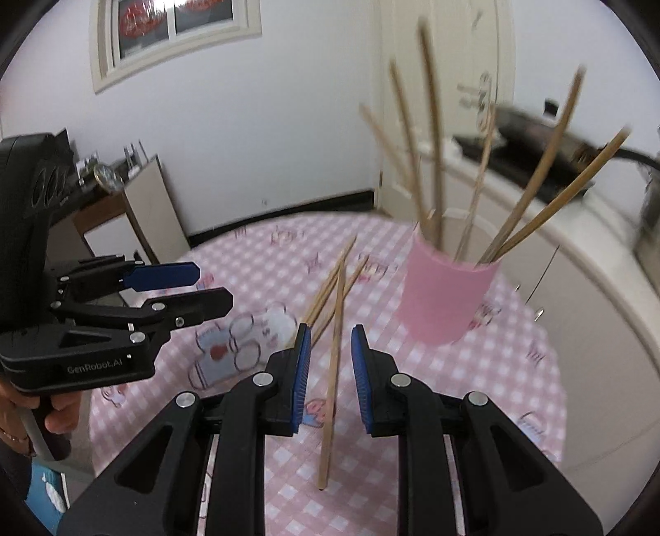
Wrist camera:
[request] Give the depth of the table located at (516, 396) relative to the camera. Round it.
[reply] ~0.18 metres
[request] How far is the pink cup located at (446, 293) away from pixel (522, 168)? Round it.
[reply] ~0.37 metres
[request] Depth estimate for the cabinet located at (136, 223), please. Round it.
[reply] ~0.80 metres
